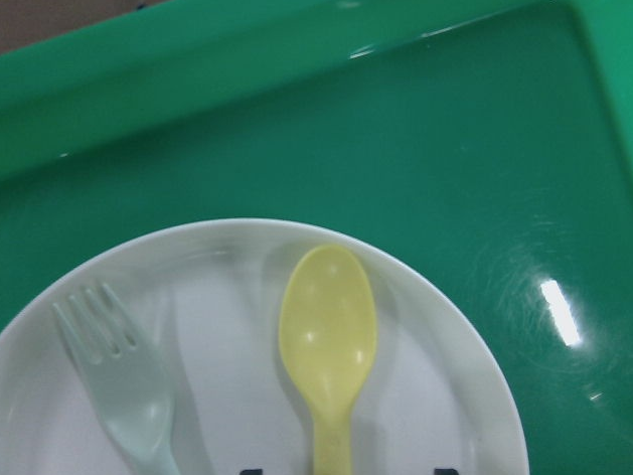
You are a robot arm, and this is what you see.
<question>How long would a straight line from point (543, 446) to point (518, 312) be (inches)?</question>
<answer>Approximately 2.1 in</answer>
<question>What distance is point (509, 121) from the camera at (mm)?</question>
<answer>Approximately 180 mm</answer>
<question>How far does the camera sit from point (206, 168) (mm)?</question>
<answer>Approximately 169 mm</answer>
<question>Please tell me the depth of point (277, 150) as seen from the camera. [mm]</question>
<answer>Approximately 171 mm</answer>
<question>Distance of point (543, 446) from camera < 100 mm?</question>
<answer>No</answer>
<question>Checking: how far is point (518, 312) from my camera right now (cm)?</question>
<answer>Approximately 18.1 cm</answer>
